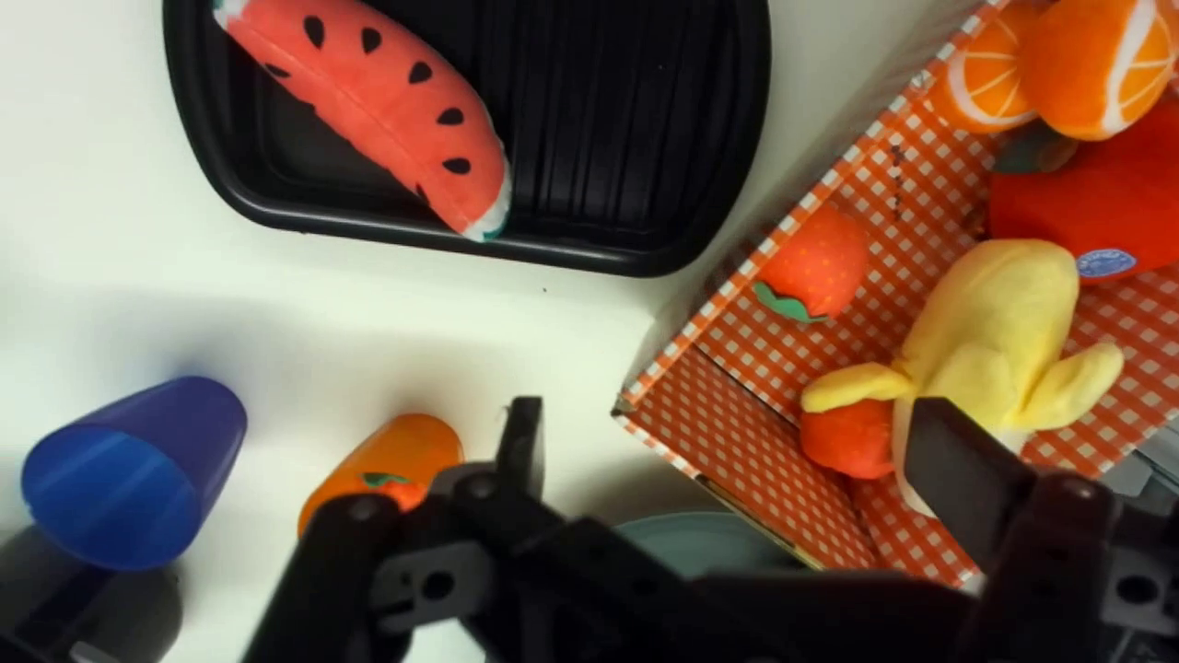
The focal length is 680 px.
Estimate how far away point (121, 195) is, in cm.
33.6
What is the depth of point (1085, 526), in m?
0.102
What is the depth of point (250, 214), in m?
0.313
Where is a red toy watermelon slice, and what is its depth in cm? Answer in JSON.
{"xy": [395, 120], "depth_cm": 27.9}
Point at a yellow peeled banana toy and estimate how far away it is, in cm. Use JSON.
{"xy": [1005, 303], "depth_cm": 26.9}
